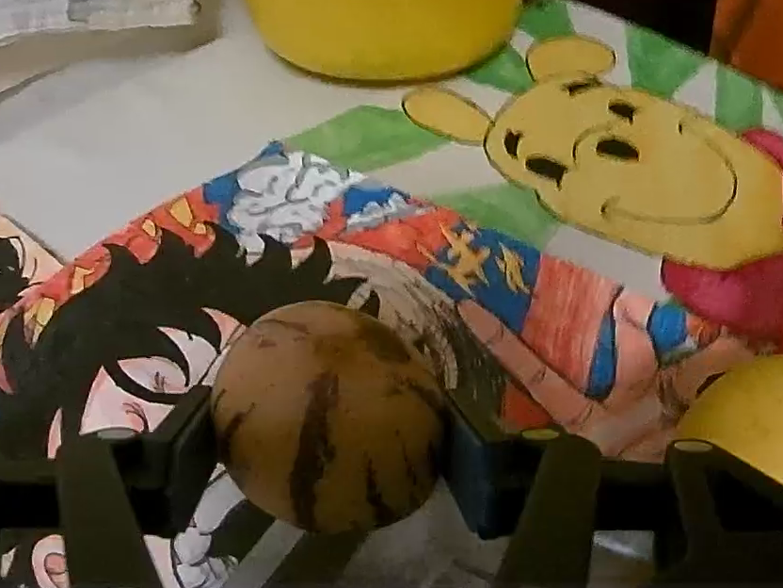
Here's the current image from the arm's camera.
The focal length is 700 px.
how wide the striped fruit @ 328,412 is?
a. 3.4 centimeters
b. 4.8 centimeters
c. 2.4 centimeters
b.
How far does the striped fruit @ 328,412 lie from the point of view of this shot?
a. 1.8 centimeters
b. 6.8 centimeters
c. 3.5 centimeters
d. 13.1 centimeters
d.
Estimate the camera's range to the yellow bowl @ 386,12.
a. 78.7 centimeters
b. 52.8 centimeters
c. 35.4 centimeters
c.
How far is the yellow bowl @ 386,12 located from the striped fruit @ 328,412?
a. 47.2 centimeters
b. 27.1 centimeters
b.
